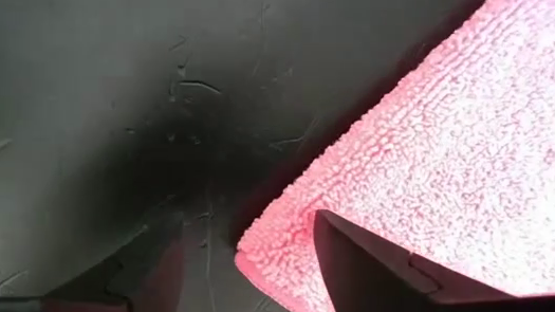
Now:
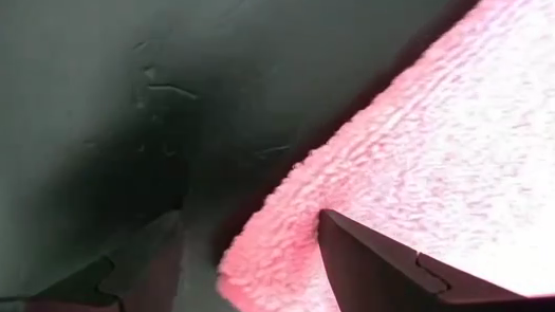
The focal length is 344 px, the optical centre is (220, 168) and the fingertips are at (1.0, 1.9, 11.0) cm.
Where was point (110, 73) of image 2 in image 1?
[148, 70]
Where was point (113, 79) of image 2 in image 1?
[151, 76]
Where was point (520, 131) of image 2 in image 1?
[510, 129]
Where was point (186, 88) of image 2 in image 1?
[212, 85]
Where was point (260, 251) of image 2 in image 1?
[273, 234]
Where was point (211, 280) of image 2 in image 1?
[231, 256]
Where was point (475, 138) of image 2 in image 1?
[472, 134]
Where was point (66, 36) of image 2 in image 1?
[111, 38]
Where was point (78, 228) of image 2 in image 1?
[114, 208]
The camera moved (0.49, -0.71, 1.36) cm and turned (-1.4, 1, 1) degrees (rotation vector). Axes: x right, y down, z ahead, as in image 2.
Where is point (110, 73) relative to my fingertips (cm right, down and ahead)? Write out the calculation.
Match in image 1: (148, 70)
Lens distortion: small
With the camera's turn undone = (148, 70) rotated by (1.4, -1, -1) degrees = (139, 62)
Disparity in x = 139 - 110 = 29 px
Pixels from centre = 139 - 220 = -81 px
Depth = (focal length * move right - pixels from centre * move ahead) / disparity = (344 * 0.49 - (-81) * 1.36) / 29 = (168.56 - (-110.16)) / 29 = 278.72 / 29 = 9.6 cm
Right of the camera = (x - centre x) * depth / focal length = (110 - 220) * 9.6 / 344 = -3.1 cm
Down from the camera = (y - centre y) * depth / focal length = (73 - 168) * 9.6 / 344 = -2.7 cm
Offset = (right, down, depth) - fingertips = (-3.1, -2.7, 9.6) - (1.0, 1.9, 11.0) = (-4.1, -4.6, -1.4) cm
Between the fingers? no
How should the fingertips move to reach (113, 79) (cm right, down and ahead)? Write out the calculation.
Match in image 1: (151, 76)
Lens distortion: small
With the camera's turn undone = (151, 76) rotated by (1.4, -1, -1) degrees = (143, 68)
Disparity in x = 143 - 113 = 30 px
Pixels from centre = 143 - 220 = -77 px
Depth = (focal length * move right - pixels from centre * move ahead) / disparity = (344 * 0.49 - (-77) * 1.36) / 30 = (168.56 - (-104.72)) / 30 = 273.28 / 30 = 9.1 cm
Right of the camera = (x - centre x) * depth / focal length = (113 - 220) * 9.1 / 344 = -2.8 cm
Down from the camera = (y - centre y) * depth / focal length = (79 - 168) * 9.1 / 344 = -2.4 cm
Offset = (right, down, depth) - fingertips = (-2.8, -2.4, 9.1) - (1.0, 1.9, 11.0) = (-3.8, -4.3, -1.9) cm
Between the fingers? no
